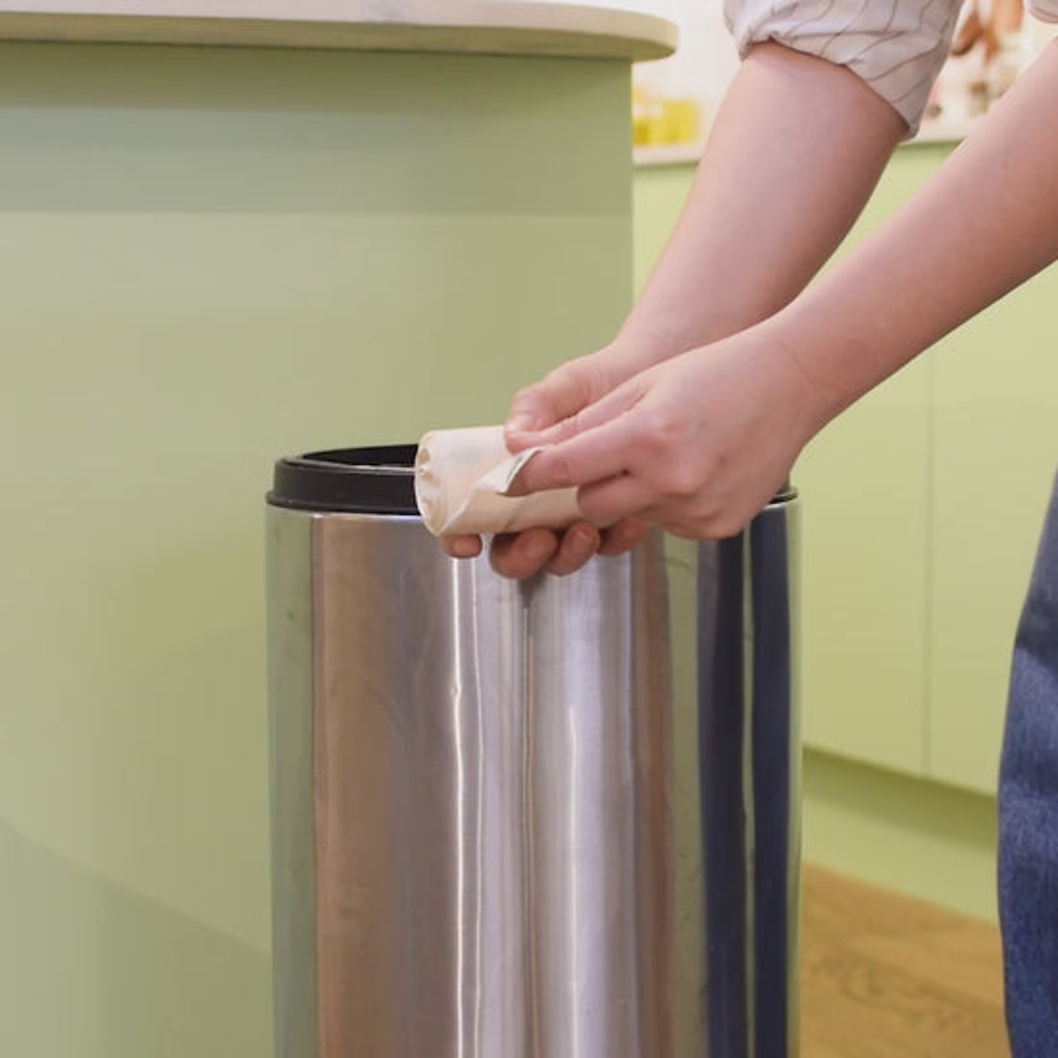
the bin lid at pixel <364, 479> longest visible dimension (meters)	0.29
